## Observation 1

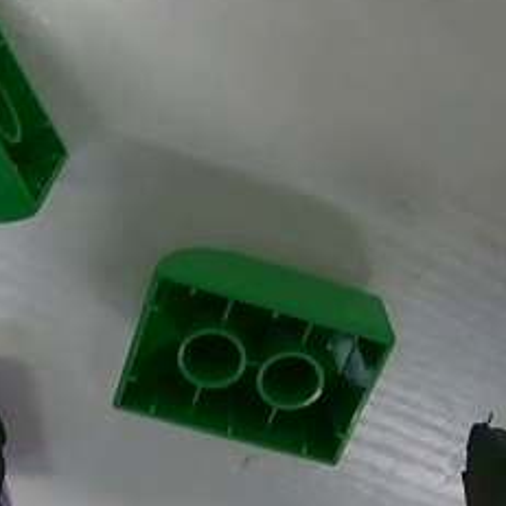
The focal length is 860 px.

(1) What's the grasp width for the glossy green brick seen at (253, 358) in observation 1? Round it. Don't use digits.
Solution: Five centimetres.
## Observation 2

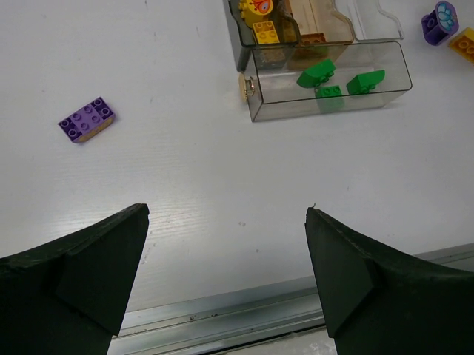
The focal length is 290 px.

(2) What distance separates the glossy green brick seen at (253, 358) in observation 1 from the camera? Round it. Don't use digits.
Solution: Seventeen centimetres.
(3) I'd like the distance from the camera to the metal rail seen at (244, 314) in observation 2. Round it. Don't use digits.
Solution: Thirty-seven centimetres.
